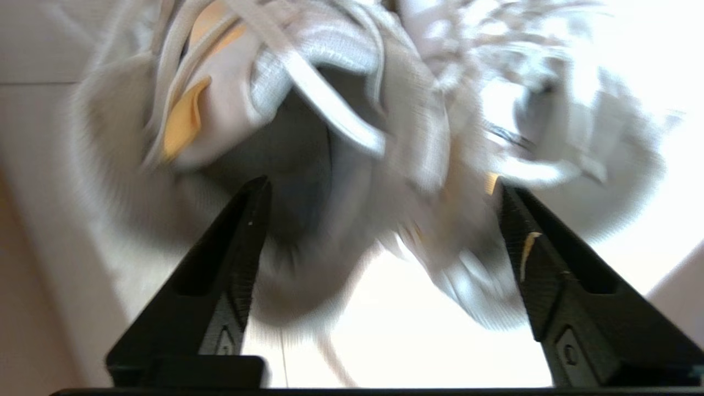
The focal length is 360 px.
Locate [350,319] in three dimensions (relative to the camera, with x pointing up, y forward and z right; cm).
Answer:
(-9.2, 27.3, -0.3)

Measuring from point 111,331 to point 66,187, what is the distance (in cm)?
10.6

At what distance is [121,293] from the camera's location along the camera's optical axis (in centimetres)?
23.3

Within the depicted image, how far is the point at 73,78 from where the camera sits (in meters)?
0.18

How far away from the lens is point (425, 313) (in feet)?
0.92

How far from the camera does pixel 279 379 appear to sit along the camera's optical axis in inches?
11.43

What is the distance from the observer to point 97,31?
167mm

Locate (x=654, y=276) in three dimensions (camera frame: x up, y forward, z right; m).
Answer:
(-0.067, 0.306, 0.262)

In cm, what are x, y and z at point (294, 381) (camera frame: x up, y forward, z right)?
(-15.0, 29.3, -4.9)

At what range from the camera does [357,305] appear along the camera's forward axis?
26.9 centimetres

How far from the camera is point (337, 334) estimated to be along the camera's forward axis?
0.908 ft

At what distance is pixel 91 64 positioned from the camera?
17.3cm

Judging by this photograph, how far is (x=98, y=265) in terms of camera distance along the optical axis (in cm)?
22.3
